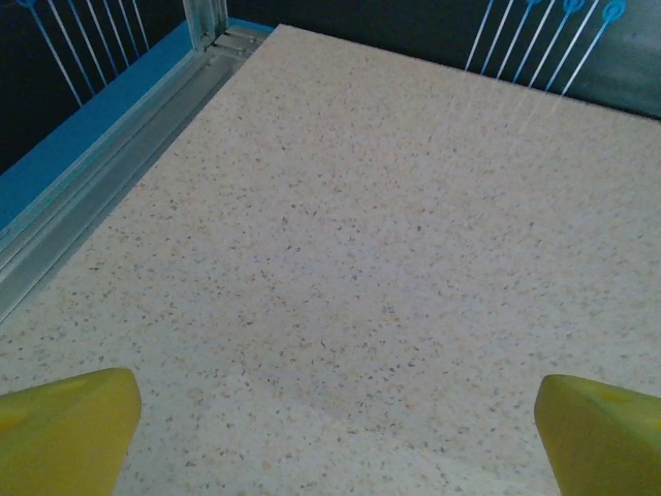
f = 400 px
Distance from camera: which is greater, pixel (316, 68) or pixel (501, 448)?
pixel (316, 68)
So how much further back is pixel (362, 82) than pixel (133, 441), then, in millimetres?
approx. 213 millimetres
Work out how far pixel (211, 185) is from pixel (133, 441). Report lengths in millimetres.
approx. 189 millimetres
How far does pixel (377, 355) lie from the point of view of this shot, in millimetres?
approx. 251 millimetres
